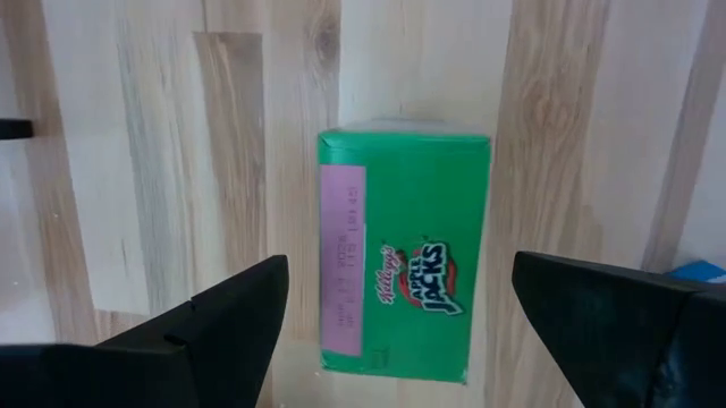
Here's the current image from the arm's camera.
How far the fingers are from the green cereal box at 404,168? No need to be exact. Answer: 0.03 metres
